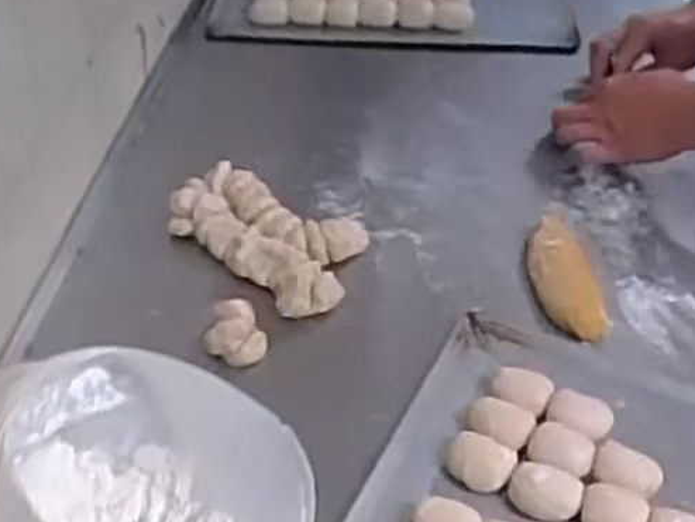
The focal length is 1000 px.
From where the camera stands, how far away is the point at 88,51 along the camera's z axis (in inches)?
40.50

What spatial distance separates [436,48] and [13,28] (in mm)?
588

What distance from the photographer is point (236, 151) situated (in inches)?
50.78

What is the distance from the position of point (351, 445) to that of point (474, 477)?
0.381 ft

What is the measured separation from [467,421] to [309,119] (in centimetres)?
61.7

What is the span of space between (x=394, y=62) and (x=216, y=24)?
9.10 inches

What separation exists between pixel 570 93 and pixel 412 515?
61.7 centimetres

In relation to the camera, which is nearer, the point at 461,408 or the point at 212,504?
the point at 212,504

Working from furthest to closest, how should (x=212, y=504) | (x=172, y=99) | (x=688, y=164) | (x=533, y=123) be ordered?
(x=172, y=99), (x=533, y=123), (x=688, y=164), (x=212, y=504)

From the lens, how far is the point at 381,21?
1293 millimetres

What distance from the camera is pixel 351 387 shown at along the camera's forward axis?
82.3cm

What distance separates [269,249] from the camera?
0.90m

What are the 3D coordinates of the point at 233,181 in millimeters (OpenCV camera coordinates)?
(-111, -77, 972)

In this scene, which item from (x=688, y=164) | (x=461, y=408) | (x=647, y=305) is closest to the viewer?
(x=461, y=408)

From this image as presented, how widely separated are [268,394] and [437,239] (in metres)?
0.22

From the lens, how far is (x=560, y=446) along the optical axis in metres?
0.73

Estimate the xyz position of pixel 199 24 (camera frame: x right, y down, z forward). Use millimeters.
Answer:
(-186, -296, 1256)

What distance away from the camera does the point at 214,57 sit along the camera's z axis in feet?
4.23

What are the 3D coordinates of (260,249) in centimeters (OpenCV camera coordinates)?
(-7.8, -1.1, 89.7)

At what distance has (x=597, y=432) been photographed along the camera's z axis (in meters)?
0.75

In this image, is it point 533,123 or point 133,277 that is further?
point 533,123

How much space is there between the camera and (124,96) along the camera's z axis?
1.09 metres

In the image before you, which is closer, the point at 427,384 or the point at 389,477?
the point at 389,477
